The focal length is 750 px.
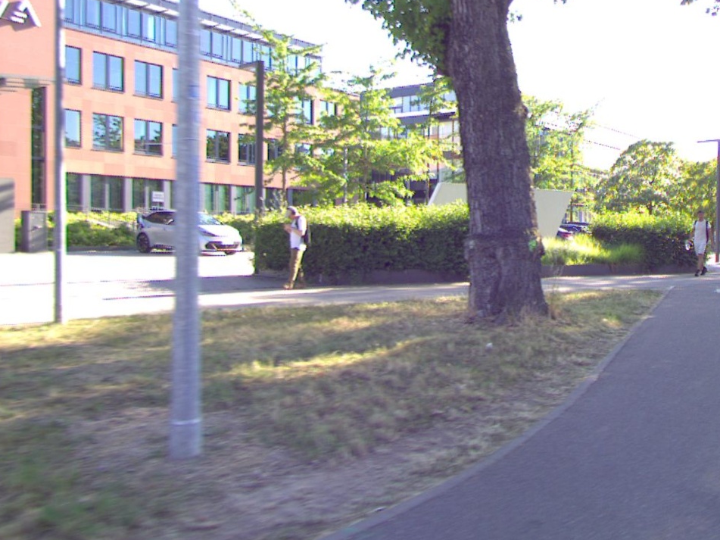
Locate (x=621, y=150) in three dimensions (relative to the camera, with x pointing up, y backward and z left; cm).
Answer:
(814, -5093, -1844)

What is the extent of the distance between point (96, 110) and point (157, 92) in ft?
14.9

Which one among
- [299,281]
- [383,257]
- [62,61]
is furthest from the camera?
[62,61]

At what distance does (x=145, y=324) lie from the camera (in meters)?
9.48

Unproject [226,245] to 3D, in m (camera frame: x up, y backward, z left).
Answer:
(0.87, -27.47, 4.55)

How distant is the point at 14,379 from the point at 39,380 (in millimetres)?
277

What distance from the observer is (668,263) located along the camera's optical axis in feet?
69.3

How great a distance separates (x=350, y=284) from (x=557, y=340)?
23.3 ft

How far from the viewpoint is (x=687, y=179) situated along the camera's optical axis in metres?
47.9

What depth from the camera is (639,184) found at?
2019 inches

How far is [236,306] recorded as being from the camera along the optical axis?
11.0 metres

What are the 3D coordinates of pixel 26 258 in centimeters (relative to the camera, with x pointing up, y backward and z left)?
(33, -2199, 882)

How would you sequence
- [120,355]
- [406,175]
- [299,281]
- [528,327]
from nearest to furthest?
1. [120,355]
2. [528,327]
3. [299,281]
4. [406,175]

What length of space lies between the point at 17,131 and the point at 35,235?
1531 centimetres

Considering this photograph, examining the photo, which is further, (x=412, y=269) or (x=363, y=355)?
(x=412, y=269)

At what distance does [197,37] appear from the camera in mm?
4599

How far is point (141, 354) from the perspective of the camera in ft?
24.6

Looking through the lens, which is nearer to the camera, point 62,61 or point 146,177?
point 62,61

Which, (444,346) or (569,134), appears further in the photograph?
(569,134)

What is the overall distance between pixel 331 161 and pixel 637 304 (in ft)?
93.1

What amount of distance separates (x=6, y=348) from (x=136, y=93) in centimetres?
4743

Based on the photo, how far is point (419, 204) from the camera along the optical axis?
684 inches

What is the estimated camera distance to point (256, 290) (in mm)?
13527
